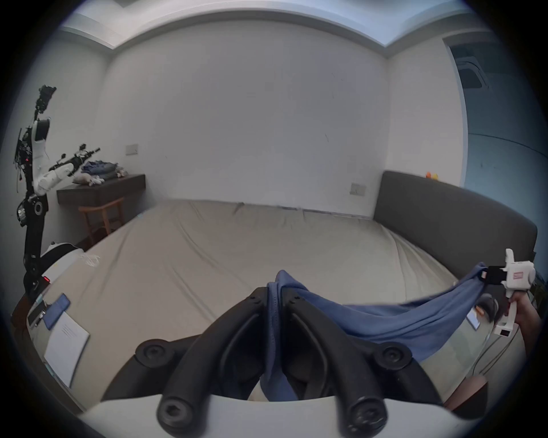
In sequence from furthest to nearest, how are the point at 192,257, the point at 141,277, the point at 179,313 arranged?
the point at 192,257
the point at 141,277
the point at 179,313

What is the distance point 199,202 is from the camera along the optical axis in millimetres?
1252

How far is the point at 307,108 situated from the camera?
1.115 meters

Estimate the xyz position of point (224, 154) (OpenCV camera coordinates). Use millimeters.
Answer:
(-402, -526, 1201)

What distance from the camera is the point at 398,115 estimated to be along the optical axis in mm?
1037

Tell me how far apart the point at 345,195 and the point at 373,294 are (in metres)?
1.081

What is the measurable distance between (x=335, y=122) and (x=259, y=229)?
1.100 m

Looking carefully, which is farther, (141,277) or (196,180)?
(196,180)

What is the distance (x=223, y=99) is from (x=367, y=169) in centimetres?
141.5

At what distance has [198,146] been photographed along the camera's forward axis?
1152 millimetres

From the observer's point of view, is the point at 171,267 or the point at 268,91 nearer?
the point at 171,267

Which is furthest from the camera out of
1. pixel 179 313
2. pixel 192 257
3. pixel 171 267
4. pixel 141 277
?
pixel 192 257

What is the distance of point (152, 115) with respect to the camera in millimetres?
985

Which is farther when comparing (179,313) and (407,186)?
(407,186)

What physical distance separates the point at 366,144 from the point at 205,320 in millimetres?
1675

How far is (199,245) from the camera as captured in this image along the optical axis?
2.248 ft

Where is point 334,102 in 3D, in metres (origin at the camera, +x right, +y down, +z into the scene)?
(0.516, -1.015, 1.098)

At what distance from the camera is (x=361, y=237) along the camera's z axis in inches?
39.52

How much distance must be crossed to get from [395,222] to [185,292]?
1500mm

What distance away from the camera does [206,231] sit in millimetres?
826

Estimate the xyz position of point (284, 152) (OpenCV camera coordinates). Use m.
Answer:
(0.085, -0.542, 1.236)

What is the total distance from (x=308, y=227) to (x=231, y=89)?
4.098ft

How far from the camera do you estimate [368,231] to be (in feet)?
3.689
